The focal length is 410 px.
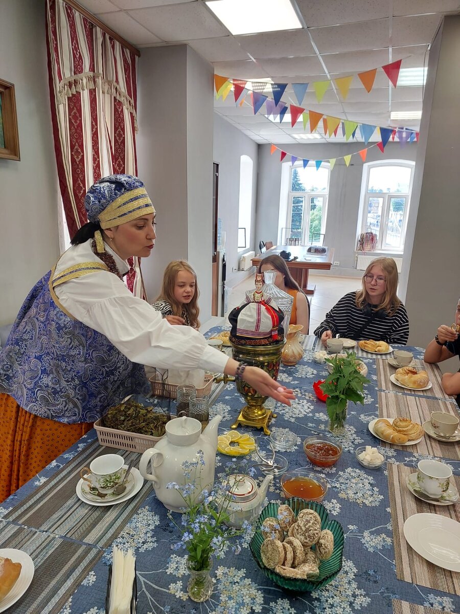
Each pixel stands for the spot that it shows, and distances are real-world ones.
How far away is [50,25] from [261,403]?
2690 mm

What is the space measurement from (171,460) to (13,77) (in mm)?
2520

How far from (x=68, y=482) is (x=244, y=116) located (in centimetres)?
634

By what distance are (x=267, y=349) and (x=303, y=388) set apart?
52cm

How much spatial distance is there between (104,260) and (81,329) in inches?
9.1

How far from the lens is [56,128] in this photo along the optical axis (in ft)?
8.83

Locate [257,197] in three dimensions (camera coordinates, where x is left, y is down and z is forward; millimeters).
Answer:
(-641, -2571, 9555)

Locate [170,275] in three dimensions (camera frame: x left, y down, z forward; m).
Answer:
(0.34, -0.18, 2.33)

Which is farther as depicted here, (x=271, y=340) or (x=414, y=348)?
(x=414, y=348)

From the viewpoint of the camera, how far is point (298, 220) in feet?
31.6

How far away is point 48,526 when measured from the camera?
0.92 m

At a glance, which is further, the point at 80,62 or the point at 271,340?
the point at 80,62

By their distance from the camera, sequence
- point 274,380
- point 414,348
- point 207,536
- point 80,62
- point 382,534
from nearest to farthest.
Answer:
point 207,536 → point 382,534 → point 274,380 → point 414,348 → point 80,62

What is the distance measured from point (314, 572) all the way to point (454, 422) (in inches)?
32.0

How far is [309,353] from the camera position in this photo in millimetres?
2121

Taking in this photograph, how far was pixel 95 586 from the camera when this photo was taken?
0.78 metres

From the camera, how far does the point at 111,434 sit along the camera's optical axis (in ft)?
3.93

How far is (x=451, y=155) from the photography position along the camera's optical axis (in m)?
3.15

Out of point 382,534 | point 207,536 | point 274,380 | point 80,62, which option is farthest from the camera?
point 80,62

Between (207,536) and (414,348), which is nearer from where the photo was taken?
(207,536)

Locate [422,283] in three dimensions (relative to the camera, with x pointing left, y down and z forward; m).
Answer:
(-1.61, -0.20, 3.40)

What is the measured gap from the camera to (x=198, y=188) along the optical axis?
4.05 m

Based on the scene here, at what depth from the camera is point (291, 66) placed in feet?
13.1
